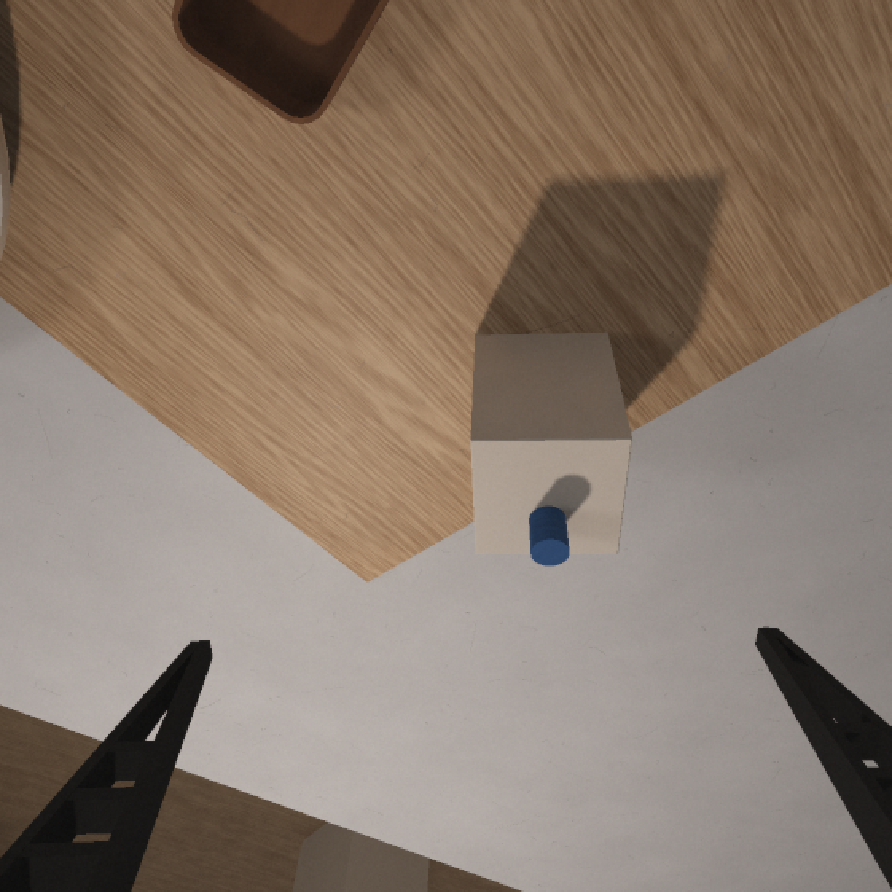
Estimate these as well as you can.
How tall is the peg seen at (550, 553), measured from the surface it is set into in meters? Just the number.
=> 0.019
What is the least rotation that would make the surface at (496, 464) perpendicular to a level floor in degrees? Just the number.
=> 90
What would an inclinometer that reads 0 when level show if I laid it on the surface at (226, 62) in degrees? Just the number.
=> 89
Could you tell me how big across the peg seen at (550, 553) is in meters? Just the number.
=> 0.015
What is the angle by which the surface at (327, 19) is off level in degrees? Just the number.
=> 0
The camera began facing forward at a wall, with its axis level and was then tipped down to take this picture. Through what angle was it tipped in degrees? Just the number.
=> 52
